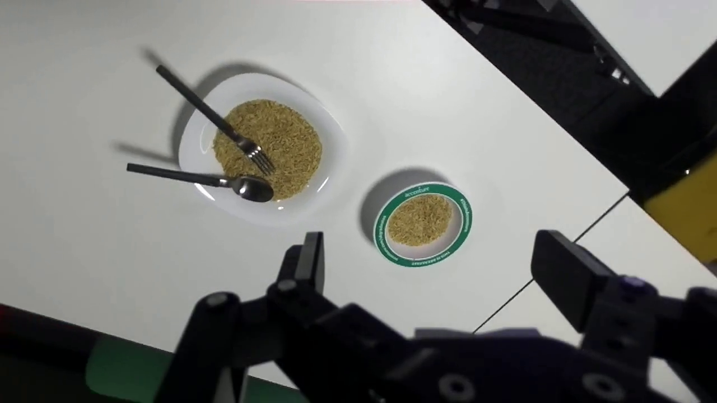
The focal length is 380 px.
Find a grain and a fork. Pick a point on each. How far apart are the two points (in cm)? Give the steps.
Grain: pixel (262, 119), depth ≈ 52.3 cm
Fork: pixel (247, 146), depth ≈ 53.0 cm
Gap across the image ≈ 4.2 cm
Depth gap = 53.0 − 52.3 = 0.7 cm
Total distance = √(gap across the image² + depth gap²) = √(4.2² + 0.7²) = 4.3 cm
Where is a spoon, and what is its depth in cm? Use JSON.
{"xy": [250, 186], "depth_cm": 55.9}
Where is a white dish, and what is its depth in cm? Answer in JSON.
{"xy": [252, 85], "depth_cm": 48.4}
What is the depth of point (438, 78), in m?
0.543
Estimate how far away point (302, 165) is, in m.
0.565
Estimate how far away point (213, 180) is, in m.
0.526
